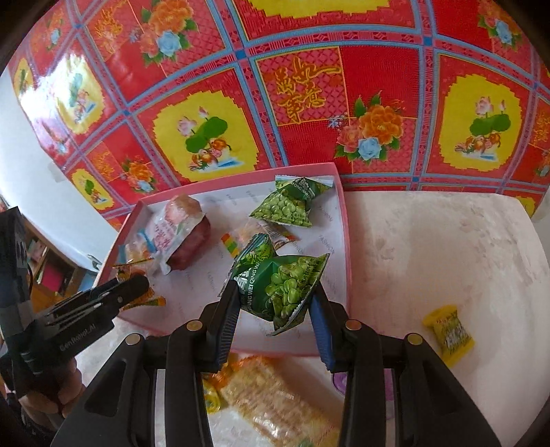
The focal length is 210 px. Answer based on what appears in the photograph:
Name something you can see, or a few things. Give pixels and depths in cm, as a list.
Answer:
- table (446, 248): 14.5 cm
- green pea packet (282, 292): 11.0 cm

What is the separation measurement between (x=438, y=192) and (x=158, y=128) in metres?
0.32

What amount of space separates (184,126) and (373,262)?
0.740ft

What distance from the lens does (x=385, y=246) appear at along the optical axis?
169 millimetres

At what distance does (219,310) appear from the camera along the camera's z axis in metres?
0.08

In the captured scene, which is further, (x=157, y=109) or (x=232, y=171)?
(x=232, y=171)

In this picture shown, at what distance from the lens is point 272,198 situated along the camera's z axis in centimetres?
18.5

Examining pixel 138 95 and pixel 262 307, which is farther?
pixel 138 95

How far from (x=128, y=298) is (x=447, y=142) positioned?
0.31 metres

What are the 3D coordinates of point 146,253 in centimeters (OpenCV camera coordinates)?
(-15.1, 2.8, 21.6)

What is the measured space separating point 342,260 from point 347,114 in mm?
127

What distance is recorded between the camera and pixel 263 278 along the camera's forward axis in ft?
0.38

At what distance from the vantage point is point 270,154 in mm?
208

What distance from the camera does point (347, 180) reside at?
21.6 cm

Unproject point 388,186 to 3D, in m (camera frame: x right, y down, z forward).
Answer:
(0.126, -0.048, 0.209)

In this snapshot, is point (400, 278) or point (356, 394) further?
point (400, 278)

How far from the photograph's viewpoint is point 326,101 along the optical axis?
15.1 centimetres

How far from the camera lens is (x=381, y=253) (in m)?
0.17
